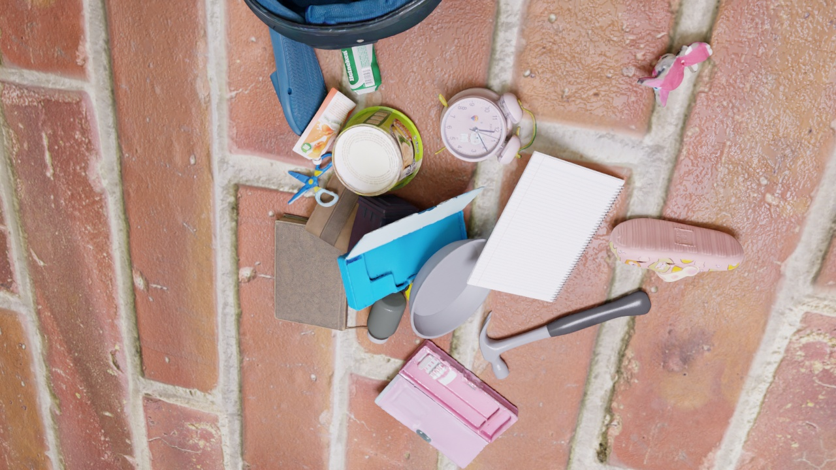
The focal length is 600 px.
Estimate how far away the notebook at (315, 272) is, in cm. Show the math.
Opposite edges: (304, 217), (304, 324)
True size across the line of sight ≈ 20.2 cm
Size in the image = 324 - 217 = 107 px
Distance from the camera = focal length * true size / size in the image = 600 * 20.2 / 107 = 113.3 cm
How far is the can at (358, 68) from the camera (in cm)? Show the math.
Opposite edges: (356, 46), (368, 93)
True size across the line of sight ≈ 7.7 cm
Size in the image = sqrt((368 - 356)^2 + (93 - 46)^2) = 49 px
Distance from the camera = focal length * true size / size in the image = 600 * 7.7 / 49 = 94.3 cm
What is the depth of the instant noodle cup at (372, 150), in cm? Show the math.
Opposite edges: (377, 106), (377, 195)
True size across the line of sight ≈ 14.8 cm
Size in the image = 195 - 106 = 89 px
Distance from the camera = focal length * true size / size in the image = 600 * 14.8 / 89 = 99.8 cm
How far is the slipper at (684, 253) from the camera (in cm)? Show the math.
Opposite edges: (609, 239), (740, 263)
True size across the line of sight ≈ 21.1 cm
Size in the image = sqrt((740 - 609)^2 + (263 - 239)^2) = 133 px
Distance from the camera = focal length * true size / size in the image = 600 * 21.1 / 133 = 95.2 cm
